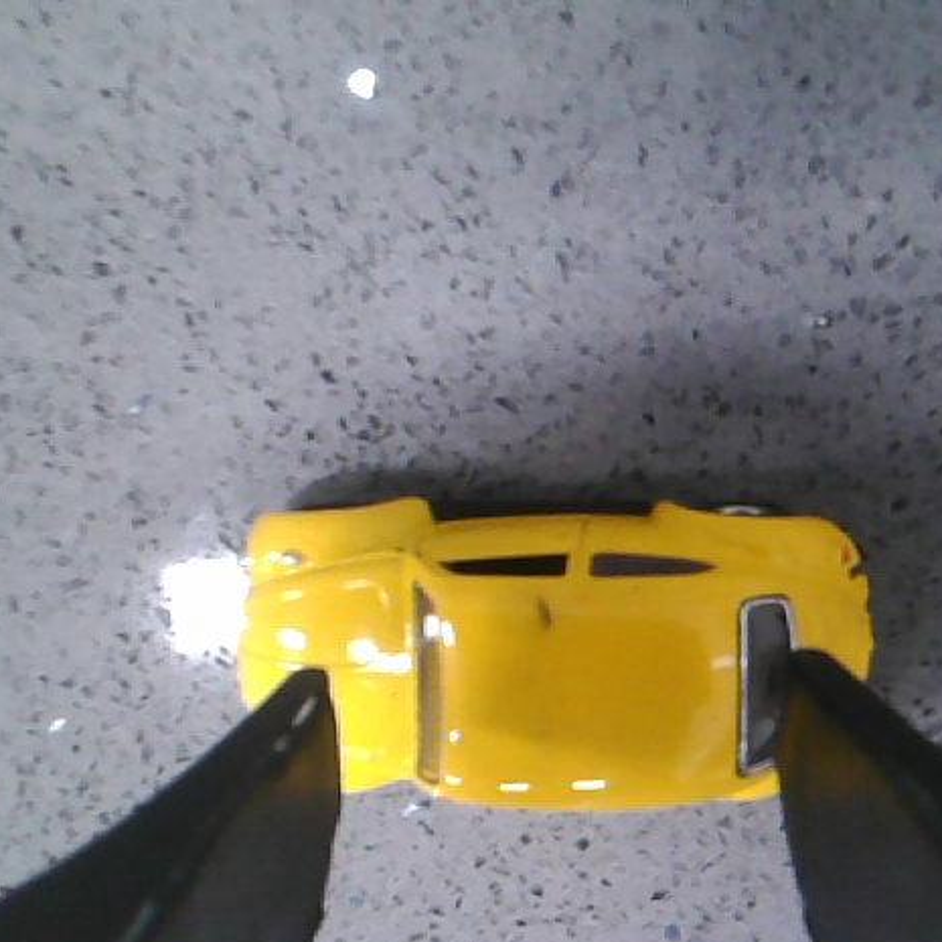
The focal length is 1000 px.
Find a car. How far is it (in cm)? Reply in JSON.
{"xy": [527, 659], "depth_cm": 14.3}
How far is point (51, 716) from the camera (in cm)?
18.8
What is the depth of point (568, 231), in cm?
17.3
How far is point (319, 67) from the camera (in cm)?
17.3
